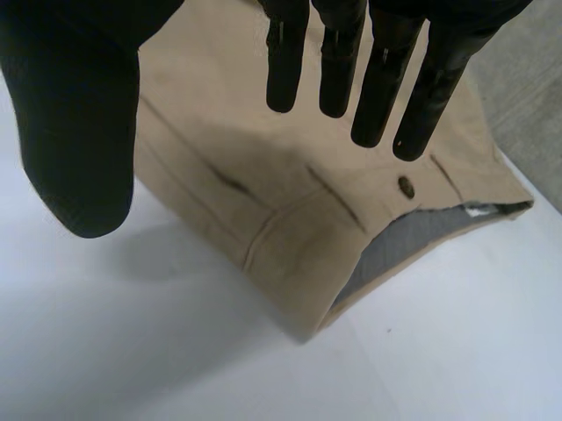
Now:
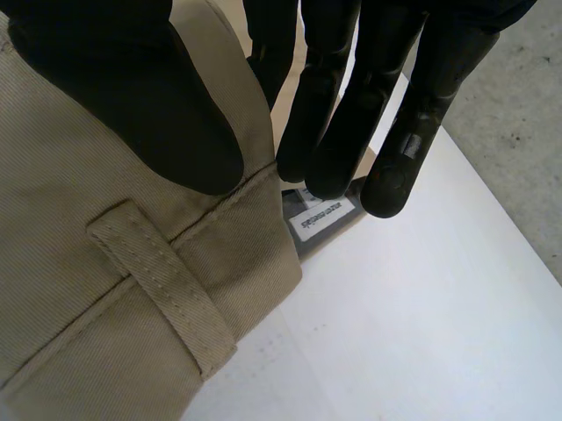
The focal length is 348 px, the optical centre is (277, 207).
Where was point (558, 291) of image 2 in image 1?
out of view
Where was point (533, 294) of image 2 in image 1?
out of view
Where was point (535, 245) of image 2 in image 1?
out of view
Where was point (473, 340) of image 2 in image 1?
out of view
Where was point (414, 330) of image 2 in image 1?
out of view
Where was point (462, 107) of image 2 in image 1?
[557, 166]
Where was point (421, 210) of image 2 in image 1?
[533, 284]
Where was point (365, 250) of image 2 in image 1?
[481, 333]
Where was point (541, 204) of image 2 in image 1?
out of view
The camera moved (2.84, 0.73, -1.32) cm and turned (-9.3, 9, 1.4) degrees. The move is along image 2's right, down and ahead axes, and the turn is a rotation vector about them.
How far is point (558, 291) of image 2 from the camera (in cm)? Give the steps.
In image 1: out of view, so can't triangulate
Depth ≈ 51.9 cm
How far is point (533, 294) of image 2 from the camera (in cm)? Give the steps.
In image 1: out of view, so can't triangulate
Depth ≈ 44.5 cm
